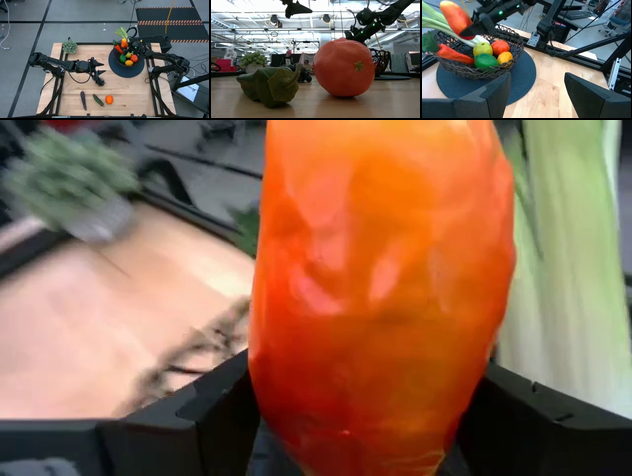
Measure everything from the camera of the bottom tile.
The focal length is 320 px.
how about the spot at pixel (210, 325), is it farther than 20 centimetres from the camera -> Yes.
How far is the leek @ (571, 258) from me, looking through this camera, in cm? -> It's roughly 12.9 centimetres from the lens.
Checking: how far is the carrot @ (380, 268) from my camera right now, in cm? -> Somewhere near 5.5 centimetres.
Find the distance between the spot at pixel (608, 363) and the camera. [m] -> Its depth is about 0.119 metres.
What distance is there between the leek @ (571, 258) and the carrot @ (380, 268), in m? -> About 0.120 metres.
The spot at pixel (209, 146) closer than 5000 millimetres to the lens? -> Yes.
